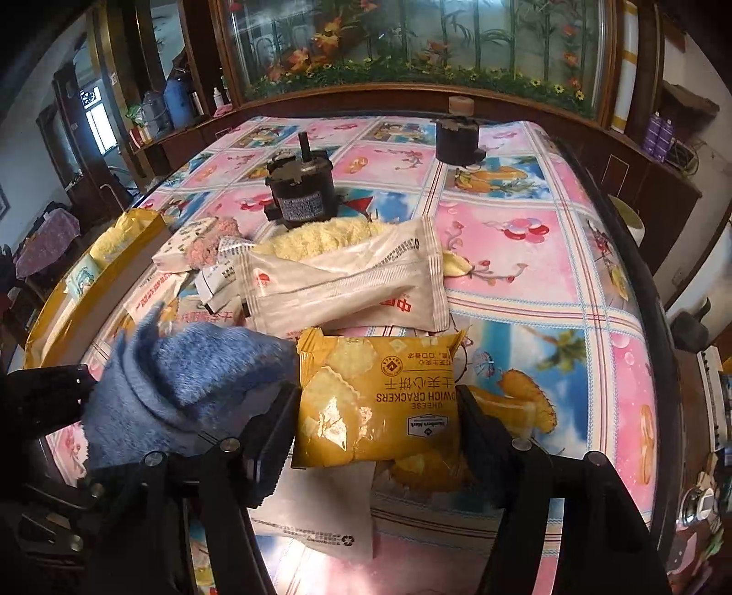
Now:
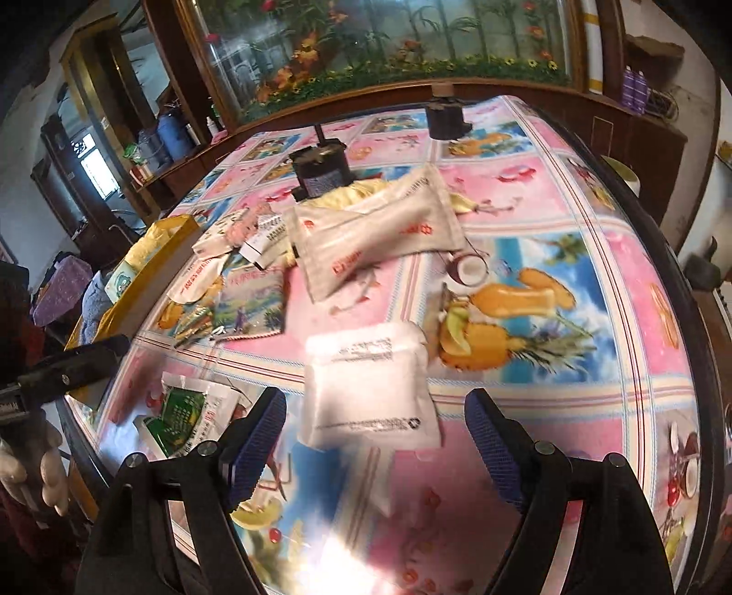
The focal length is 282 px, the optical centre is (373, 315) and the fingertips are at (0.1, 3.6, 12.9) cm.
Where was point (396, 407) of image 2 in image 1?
[332, 522]
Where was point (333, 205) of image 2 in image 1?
[300, 249]
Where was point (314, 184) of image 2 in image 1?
[289, 206]
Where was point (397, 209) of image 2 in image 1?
[372, 280]
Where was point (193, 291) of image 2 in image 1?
[148, 310]
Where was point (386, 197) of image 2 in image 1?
[363, 255]
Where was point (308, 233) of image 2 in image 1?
[261, 291]
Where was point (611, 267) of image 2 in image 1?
[608, 383]
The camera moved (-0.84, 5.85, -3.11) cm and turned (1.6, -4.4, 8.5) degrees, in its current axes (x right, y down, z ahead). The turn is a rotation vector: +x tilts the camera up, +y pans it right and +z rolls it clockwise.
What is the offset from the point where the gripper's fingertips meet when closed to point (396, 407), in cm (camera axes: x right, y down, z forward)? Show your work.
Match in image 1: (332, 522)
Lens distortion: too large to triangulate
Estimated depth ~ 13.9 cm
Right of the camera ~ 1.2 cm
Down from the camera ~ 4.7 cm
Offset = (right, down, depth) - fingertips = (1.2, 4.7, 13.9) - (0.1, 3.6, 12.9) = (1.1, 1.1, 1.0) cm
Between the fingers? maybe
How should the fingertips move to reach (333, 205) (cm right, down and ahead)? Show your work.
Match in image 1: (300, 249)
Lens distortion: too large to triangulate
Estimated depth ~ 21.7 cm
Right of the camera ~ -3.2 cm
Down from the camera ~ -9.0 cm
Offset = (right, down, depth) - fingertips = (-3.2, -9.0, 21.7) - (0.1, 3.6, 12.9) = (-3.3, -12.6, 8.8) cm
Between the fingers? no
